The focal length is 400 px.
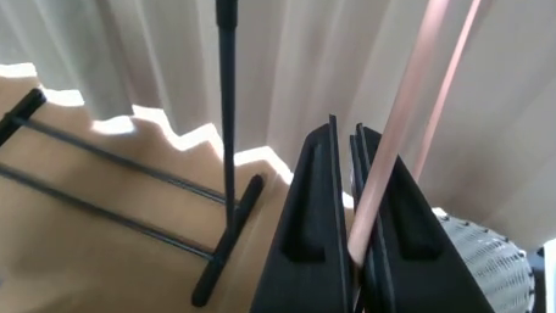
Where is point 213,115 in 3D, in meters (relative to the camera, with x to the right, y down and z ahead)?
(-0.173, -0.115, 1.118)

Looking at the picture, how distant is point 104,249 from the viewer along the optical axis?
1058mm

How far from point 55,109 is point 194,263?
0.629 m

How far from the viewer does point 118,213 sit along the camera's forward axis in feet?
3.600

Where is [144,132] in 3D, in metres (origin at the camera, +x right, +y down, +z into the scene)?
(-0.390, -0.072, 1.210)

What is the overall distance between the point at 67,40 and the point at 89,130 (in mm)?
335

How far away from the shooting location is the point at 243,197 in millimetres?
1141

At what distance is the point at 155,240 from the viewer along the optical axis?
3.543 ft

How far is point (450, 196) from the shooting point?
1.057 meters

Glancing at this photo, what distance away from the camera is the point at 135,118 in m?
1.231

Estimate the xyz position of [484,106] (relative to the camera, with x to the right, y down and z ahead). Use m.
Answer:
(0.426, -0.103, 0.773)

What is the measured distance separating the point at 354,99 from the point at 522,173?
433mm

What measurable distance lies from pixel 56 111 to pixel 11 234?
1.211 ft

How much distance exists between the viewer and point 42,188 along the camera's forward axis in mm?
1116

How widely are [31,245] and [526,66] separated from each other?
119.6cm

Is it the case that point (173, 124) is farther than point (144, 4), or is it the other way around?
point (173, 124)

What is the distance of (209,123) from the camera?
1176mm

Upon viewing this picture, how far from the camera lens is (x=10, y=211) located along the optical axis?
1086 mm

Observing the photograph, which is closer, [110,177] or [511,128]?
[511,128]

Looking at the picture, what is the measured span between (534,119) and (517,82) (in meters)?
0.112

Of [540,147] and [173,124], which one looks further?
[173,124]
